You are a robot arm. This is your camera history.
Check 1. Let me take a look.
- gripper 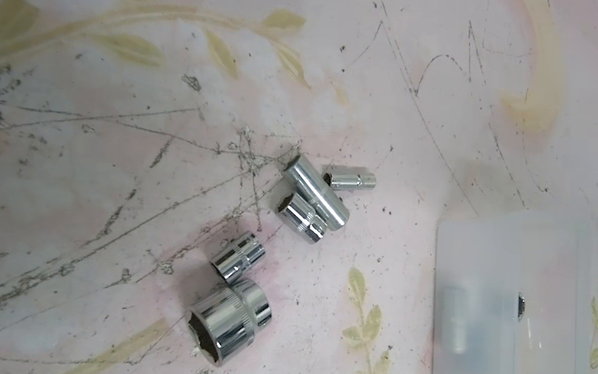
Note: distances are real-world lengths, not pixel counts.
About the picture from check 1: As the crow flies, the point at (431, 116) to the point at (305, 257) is one hundred fifty-six millimetres.
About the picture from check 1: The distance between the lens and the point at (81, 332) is one hundred sixty-one millimetres.
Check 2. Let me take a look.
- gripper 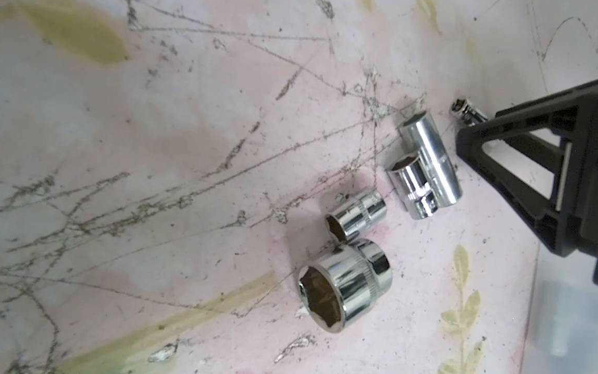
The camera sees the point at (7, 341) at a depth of one hundred nineteen millimetres.
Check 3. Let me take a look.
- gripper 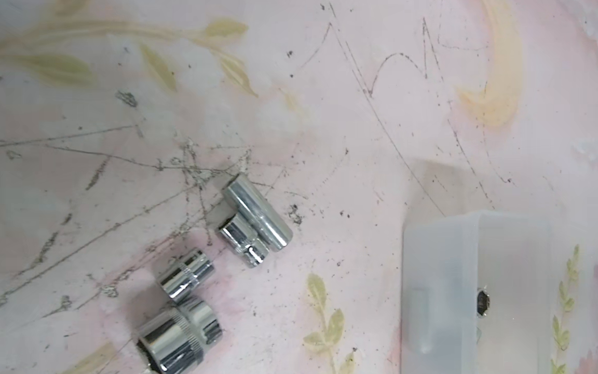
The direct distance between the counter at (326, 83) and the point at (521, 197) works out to two hundred eighty-three millimetres.
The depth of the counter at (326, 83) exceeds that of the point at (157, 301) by seventy millimetres.
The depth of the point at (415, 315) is two hundred fifty-seven millimetres.
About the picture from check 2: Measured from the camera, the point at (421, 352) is one hundred ninety-two millimetres away.
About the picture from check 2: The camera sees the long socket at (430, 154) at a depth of one hundred seventy-four millimetres.
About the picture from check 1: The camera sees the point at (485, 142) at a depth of three hundred sixteen millimetres.
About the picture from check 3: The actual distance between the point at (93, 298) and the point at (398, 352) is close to two hundred seventeen millimetres.
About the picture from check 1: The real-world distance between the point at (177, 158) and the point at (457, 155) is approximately two hundred twenty-six millimetres.
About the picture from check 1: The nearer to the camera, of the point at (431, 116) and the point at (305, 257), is the point at (305, 257).
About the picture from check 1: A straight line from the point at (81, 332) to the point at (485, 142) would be three hundred twenty-nine millimetres long.
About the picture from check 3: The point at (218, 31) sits two hundred twenty-one millimetres from the camera.
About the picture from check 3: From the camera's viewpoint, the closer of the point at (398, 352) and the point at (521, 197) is the point at (398, 352).
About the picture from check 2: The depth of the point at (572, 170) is one hundred thirty millimetres.
